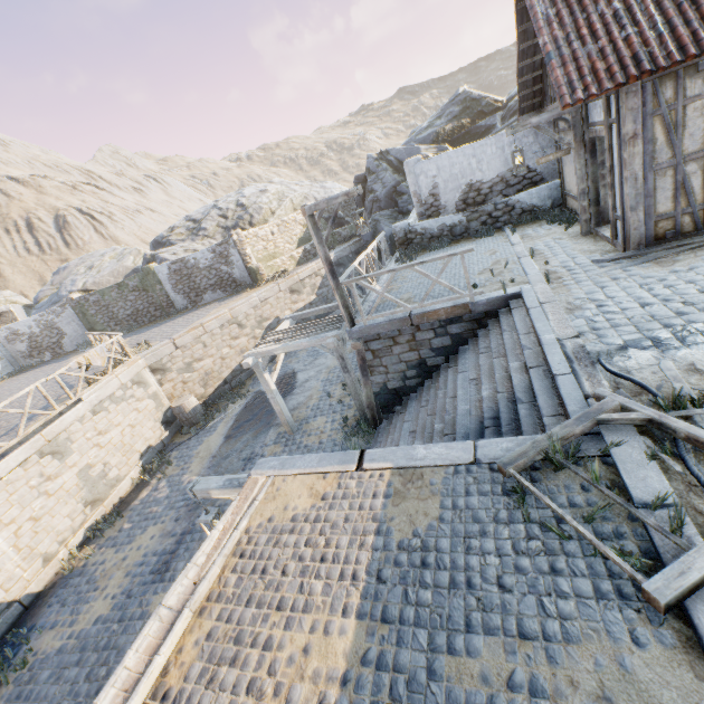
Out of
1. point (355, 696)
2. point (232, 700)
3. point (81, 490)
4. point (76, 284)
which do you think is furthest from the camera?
point (76, 284)

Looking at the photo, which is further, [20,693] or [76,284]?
[76,284]

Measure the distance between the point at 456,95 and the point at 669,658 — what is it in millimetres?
31235

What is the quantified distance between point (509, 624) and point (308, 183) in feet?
124

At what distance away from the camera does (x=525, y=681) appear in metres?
2.21

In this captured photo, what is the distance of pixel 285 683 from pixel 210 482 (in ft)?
11.7

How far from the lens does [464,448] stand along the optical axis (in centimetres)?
406

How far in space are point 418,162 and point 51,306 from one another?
1047 inches

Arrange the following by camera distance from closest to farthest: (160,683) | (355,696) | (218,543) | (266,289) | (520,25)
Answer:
(355,696) → (160,683) → (218,543) → (520,25) → (266,289)

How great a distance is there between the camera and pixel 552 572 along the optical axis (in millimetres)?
2680

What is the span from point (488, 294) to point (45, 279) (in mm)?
51616

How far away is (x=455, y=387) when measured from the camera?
7.39 metres

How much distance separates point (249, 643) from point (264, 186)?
36193 mm

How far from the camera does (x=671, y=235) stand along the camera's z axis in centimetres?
667

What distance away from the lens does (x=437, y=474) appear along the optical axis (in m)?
3.90

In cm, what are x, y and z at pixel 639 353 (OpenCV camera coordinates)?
(358, 2, 442)

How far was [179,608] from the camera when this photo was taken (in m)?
3.50

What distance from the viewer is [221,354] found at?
16.8 metres

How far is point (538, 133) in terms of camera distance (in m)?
11.4

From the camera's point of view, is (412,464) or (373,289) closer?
(412,464)

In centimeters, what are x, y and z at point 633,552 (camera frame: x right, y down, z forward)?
(206, 147, 261)

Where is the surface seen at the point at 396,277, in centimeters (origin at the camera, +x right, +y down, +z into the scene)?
(146, -245, 1177)

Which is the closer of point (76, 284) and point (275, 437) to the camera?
point (275, 437)
